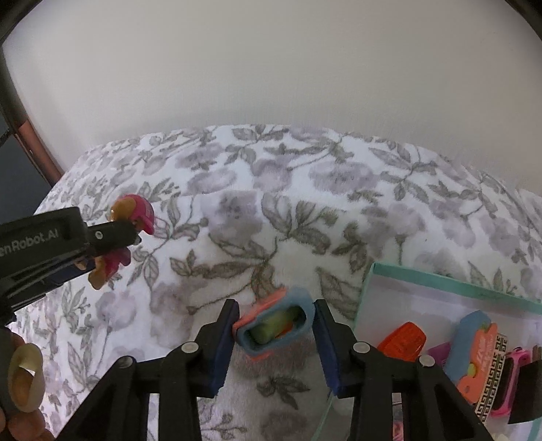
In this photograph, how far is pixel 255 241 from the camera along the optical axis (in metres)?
0.202

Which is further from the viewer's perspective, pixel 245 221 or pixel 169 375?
pixel 245 221

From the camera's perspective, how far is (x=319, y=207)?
0.197 m

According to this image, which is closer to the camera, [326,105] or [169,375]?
[169,375]

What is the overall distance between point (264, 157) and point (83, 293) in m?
0.290

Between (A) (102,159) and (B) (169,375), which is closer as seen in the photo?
(B) (169,375)

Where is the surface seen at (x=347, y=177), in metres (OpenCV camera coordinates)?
(0.084, -0.048, 0.235)

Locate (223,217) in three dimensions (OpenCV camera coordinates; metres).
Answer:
(-0.048, -0.004, 0.226)

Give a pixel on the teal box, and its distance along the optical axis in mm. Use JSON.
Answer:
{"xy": [452, 283], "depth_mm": 120}

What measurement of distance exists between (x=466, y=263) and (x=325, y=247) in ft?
0.466

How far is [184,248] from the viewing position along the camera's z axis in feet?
0.692

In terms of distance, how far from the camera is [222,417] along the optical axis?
11.0 cm

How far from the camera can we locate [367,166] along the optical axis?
0.244m

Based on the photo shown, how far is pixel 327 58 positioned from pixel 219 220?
262 mm

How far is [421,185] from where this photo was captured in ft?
0.707

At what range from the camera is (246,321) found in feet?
0.302

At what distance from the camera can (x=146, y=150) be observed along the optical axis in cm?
38.6

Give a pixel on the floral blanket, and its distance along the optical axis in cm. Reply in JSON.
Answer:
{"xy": [305, 193], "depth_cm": 23.0}

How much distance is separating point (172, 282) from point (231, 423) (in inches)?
5.21
